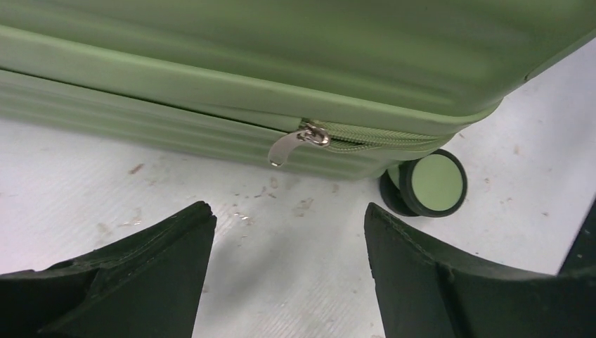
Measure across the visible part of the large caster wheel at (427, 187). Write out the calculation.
Real size ≈ 6.9 cm
Endpoints: (386, 203), (465, 174)
Size in the image = √((465 - 386)² + (203 - 174)²) = 84 px
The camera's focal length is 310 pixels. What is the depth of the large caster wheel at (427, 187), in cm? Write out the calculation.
Distance from the camera = focal length × real size / size in the image = 310 × 6.9 / 84 = 25.5 cm
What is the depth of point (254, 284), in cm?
23.9
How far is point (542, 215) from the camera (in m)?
0.307
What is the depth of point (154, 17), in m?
0.107
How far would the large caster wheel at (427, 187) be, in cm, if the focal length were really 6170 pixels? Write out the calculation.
Distance from the camera = focal length × real size / size in the image = 6170 × 6.9 / 84 = 506.8 cm
